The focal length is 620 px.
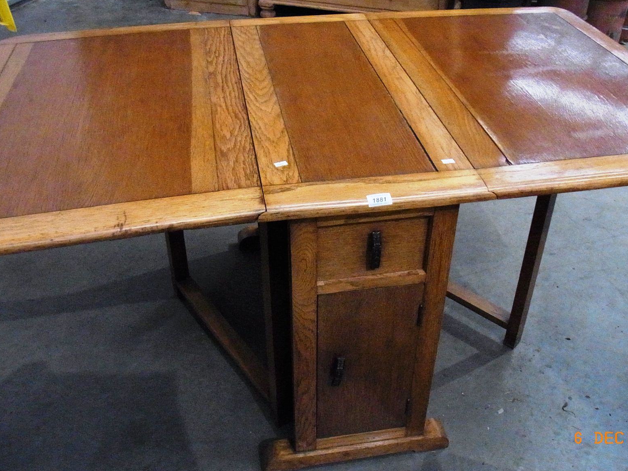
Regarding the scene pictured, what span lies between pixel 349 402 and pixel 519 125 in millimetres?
689

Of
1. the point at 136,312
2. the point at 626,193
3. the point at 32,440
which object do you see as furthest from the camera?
the point at 626,193

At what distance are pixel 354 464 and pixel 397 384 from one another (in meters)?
0.25

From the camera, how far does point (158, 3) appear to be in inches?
164

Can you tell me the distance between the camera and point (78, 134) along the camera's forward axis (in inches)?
45.7

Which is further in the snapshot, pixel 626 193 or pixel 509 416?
pixel 626 193

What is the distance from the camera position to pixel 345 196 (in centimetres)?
98

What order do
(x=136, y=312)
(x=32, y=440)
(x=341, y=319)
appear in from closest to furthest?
(x=341, y=319) → (x=32, y=440) → (x=136, y=312)

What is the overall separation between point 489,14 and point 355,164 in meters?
0.90

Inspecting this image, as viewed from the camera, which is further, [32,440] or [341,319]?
[32,440]

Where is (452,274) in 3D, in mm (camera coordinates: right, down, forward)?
(458, 128, 2038)

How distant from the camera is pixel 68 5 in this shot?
13.6 feet

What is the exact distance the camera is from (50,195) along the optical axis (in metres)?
0.99

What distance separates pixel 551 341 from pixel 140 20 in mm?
3207

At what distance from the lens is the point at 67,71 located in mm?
1407

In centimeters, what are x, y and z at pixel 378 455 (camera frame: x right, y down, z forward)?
(15, 52, 148)

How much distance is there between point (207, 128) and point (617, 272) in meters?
1.53

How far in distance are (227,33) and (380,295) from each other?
2.68 ft

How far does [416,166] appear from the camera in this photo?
1.06 m

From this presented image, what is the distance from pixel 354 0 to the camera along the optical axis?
3481 millimetres

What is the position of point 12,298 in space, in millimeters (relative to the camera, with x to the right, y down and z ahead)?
(-946, 199, 1951)

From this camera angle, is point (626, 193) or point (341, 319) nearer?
point (341, 319)

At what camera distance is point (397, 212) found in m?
1.10
